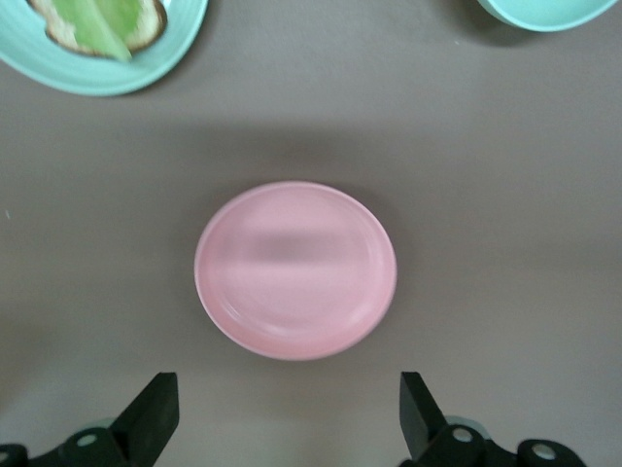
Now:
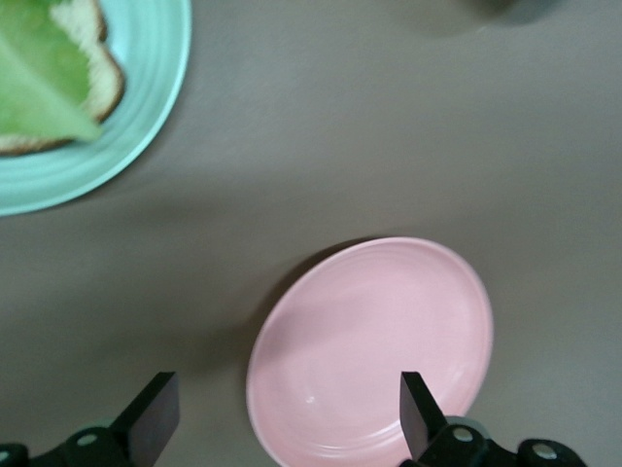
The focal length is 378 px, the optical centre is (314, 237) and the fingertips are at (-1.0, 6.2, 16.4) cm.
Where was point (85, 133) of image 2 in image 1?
[120, 57]
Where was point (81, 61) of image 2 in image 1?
[135, 7]
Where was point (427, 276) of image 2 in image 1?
[357, 230]
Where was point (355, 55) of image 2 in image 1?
[339, 41]
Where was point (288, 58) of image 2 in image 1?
[285, 32]
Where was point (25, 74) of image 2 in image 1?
[95, 13]
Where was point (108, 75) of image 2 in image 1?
[152, 18]
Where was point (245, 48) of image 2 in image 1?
[254, 17]
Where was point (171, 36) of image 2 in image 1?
out of view
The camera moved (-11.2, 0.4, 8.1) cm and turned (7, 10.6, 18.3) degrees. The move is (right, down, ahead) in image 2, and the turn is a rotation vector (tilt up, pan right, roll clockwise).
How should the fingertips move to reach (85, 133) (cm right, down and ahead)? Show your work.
Match in image 1: (120, 57)
Lens distortion: small
With the camera's turn undone = (120, 57) rotated by (-7, -10.6, -18.3) degrees = (-13, 177)
Parallax in x = -13 − 85 = -98 px
Pixels from centre = -13 − 314 = -327 px
Depth = (focal length × move right − pixels from centre × move ahead) ÷ parallax = (378 × (-11.2) − (-327) × 8.1) ÷ (-98) = (-4233.6 − (-2648.7)) ÷ (-98) = -1584.9 ÷ (-98) = 16.2 cm
Right of the camera ≈ -10.0 cm
Down from the camera ≈ -4.5 cm
Offset = (right, down, depth) − fingertips = (-10.0, -4.5, 16.2) − (-1.0, 6.2, 16.4) = (-9.0, -10.7, -0.2) cm
Between the fingers? no
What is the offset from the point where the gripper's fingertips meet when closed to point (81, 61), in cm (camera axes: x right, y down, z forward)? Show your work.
Match in image 1: (135, 7)
Lens distortion: small
With the camera's turn undone = (135, 7) rotated by (-7, -10.6, -18.3) degrees = (-9, 123)
Parallax in x = -9 − 81 = -90 px
Pixels from centre = -9 − 314 = -323 px
Depth = (focal length × move right − pixels from centre × move ahead) ÷ parallax = (378 × (-11.2) − (-323) × 8.1) ÷ (-90) = (-4233.6 − (-2616.3)) ÷ (-90) = -1617.3 ÷ (-90) = 18.0 cm
Right of the camera ≈ -11.3 cm
Down from the camera ≈ -8.4 cm
Offset = (right, down, depth) − fingertips = (-11.3, -8.4, 18.0) − (-1.0, 6.2, 16.4) = (-10.3, -14.6, 1.6) cm
Between the fingers? no
